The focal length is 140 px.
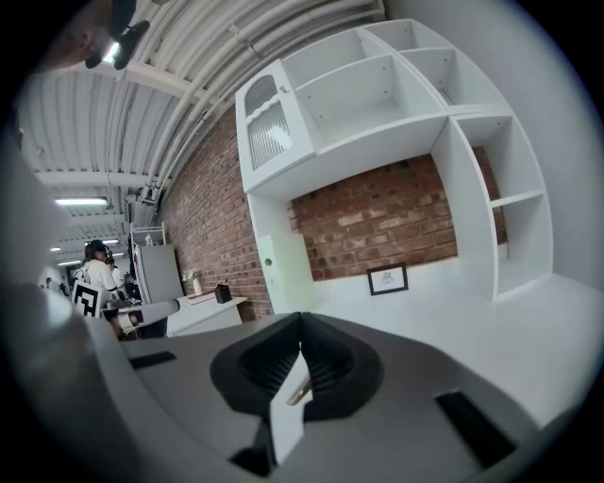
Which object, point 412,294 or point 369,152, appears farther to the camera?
point 412,294

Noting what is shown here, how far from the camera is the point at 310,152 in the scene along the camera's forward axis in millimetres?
361

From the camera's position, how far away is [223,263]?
1154 mm

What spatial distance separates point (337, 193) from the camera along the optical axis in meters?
0.661

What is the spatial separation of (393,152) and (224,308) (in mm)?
1213

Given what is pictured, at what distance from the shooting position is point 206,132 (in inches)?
48.75

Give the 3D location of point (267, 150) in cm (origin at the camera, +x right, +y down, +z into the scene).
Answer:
(-13.2, -32.8, 43.9)

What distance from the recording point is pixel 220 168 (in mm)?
1085

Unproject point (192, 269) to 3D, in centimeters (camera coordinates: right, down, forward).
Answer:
(-143.2, 33.3, 152.6)

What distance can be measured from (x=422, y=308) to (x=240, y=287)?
3.797 feet

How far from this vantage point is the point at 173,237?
189.8cm

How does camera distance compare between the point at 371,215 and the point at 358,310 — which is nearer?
the point at 358,310

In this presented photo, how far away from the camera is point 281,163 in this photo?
0.408m

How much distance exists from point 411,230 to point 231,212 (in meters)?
1.174

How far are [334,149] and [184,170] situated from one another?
2322 millimetres

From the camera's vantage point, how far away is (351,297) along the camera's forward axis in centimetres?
56.7

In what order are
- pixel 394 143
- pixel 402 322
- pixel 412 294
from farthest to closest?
pixel 412 294
pixel 394 143
pixel 402 322
